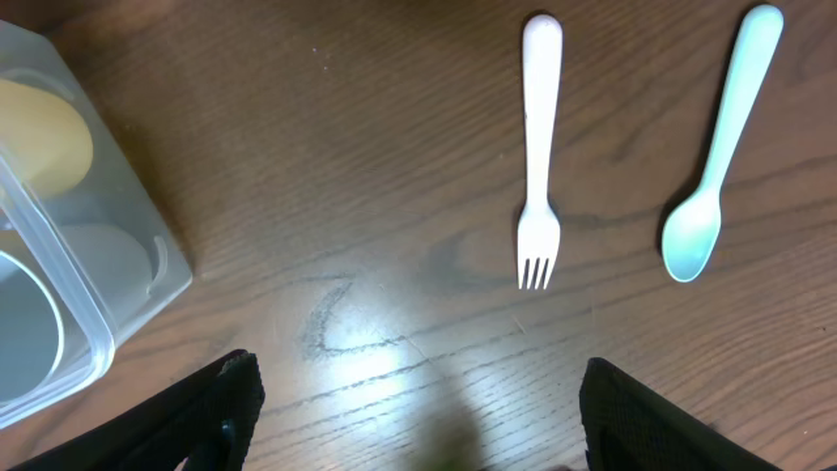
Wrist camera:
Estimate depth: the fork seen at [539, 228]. 25.3 centimetres.
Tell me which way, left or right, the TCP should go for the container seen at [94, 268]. Left.
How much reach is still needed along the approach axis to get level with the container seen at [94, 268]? 9.0 centimetres.
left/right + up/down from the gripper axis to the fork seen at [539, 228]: 7.3 centimetres to the right; 3.1 centimetres down.
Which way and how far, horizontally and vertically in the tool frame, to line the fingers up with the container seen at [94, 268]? 14.2 centimetres to the left; 2.0 centimetres down.
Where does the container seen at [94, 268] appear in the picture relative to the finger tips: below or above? Above.
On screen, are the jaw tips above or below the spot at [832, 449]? Above.
